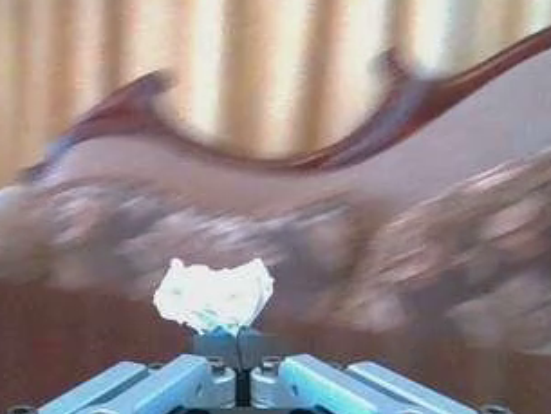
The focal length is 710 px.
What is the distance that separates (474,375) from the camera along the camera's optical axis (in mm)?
446

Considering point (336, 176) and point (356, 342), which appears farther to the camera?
point (336, 176)

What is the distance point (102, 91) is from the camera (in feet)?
7.406

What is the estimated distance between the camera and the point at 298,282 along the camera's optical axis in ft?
4.806

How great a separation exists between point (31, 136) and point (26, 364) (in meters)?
2.083

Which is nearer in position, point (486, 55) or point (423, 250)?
point (423, 250)

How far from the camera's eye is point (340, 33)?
214.1cm

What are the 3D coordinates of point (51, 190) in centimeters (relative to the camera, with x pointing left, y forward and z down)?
(49.7, 153.2, -3.6)

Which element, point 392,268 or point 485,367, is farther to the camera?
point 392,268

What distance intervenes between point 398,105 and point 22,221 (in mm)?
893

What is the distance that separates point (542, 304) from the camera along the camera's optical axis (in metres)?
1.350

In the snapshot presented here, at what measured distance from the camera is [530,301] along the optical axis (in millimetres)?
1353

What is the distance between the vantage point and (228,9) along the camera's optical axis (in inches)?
84.30

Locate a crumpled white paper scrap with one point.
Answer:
(210, 290)

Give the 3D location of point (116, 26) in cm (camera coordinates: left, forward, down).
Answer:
(51.1, 222.4, -58.3)

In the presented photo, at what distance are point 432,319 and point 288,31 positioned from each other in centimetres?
111.7

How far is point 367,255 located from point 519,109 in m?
0.457

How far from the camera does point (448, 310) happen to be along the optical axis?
136.2cm
